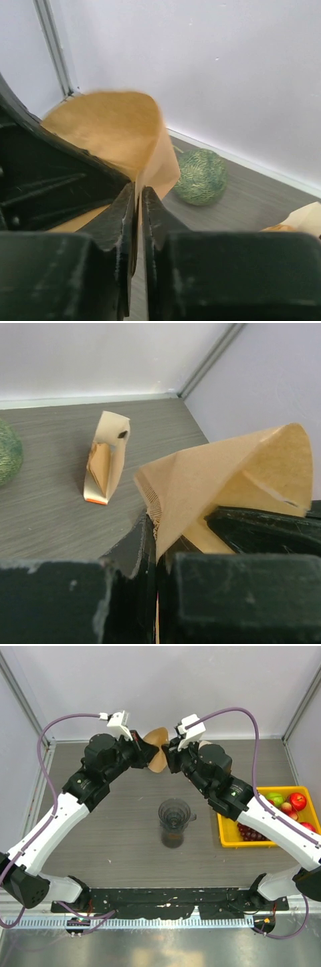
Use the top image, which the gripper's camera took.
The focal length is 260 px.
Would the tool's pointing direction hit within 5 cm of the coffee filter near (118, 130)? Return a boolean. True
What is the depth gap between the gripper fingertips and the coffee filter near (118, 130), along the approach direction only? 3.6 cm.
